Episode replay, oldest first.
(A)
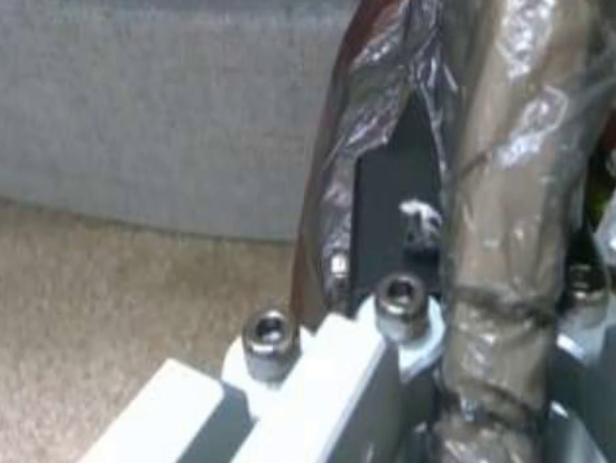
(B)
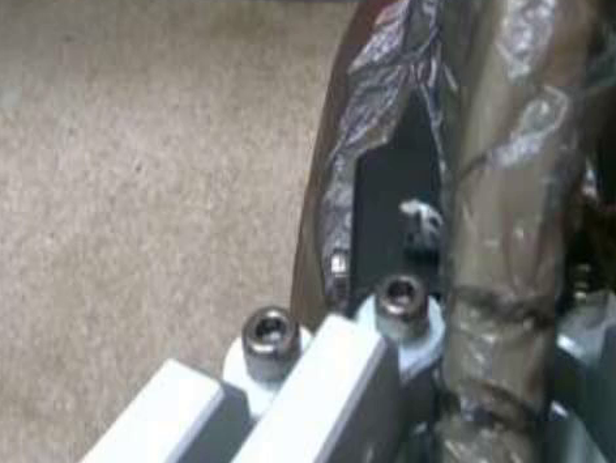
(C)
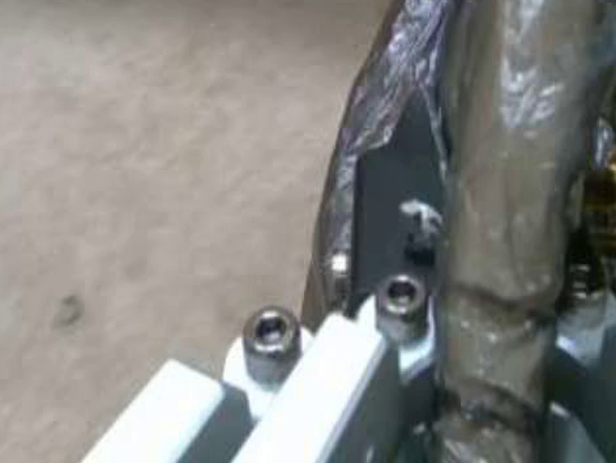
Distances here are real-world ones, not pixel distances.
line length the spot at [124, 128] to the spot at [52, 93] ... 2.6 inches.
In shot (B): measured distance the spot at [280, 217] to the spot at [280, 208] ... 0.2 inches.
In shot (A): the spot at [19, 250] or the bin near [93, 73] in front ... The bin near [93, 73].
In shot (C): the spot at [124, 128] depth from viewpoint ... 20.0 inches.
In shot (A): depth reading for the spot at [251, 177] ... 16.7 inches.
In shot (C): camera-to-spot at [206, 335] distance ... 17.1 inches.
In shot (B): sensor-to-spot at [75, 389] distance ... 16.6 inches.
